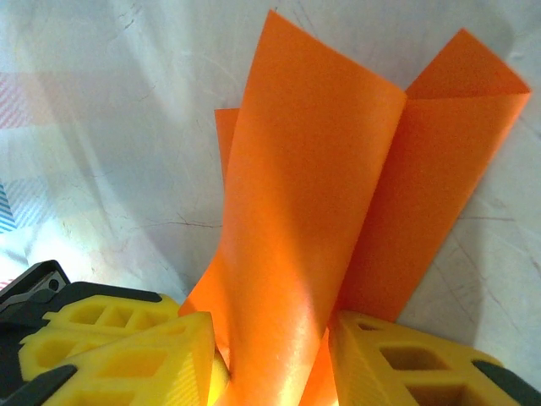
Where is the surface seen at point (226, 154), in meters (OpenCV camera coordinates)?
(-0.013, -0.016, 0.105)

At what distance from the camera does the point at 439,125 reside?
0.059m

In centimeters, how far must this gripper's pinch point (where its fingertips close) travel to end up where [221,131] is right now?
6.1

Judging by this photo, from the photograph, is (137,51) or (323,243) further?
(137,51)

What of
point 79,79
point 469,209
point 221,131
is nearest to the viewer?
point 469,209

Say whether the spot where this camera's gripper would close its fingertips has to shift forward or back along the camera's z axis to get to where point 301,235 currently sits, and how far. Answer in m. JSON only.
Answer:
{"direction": "back", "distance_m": 0.019}

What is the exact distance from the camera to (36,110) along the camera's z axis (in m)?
0.255

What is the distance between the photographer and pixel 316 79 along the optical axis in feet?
0.206

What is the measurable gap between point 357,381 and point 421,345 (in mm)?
16

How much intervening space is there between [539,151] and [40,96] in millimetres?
284

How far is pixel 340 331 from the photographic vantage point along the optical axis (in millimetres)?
83

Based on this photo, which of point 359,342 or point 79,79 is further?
point 79,79

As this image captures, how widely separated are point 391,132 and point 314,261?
3.2 centimetres

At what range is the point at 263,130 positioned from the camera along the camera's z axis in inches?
2.86

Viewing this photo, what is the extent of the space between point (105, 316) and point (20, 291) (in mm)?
55

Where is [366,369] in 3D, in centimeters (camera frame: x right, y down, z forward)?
(1.9, 3.2, 6.3)

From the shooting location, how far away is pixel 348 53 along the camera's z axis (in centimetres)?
6.9

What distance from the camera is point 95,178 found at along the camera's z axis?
20.2 cm

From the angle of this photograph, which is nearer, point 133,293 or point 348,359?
point 348,359

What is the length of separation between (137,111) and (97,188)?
0.085 meters

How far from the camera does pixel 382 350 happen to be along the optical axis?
0.071m

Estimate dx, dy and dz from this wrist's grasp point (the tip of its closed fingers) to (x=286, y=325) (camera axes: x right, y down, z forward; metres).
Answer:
(0.003, -0.005, -0.010)

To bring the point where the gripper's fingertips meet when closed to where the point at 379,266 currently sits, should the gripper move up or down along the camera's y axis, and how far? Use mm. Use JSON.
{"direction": "up", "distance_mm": 21}

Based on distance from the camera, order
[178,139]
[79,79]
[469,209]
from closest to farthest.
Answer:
[469,209] < [178,139] < [79,79]

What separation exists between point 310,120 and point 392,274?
0.127 ft

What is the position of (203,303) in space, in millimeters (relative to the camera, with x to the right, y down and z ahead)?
(-21, 33, 111)

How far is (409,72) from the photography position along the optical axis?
6.2cm
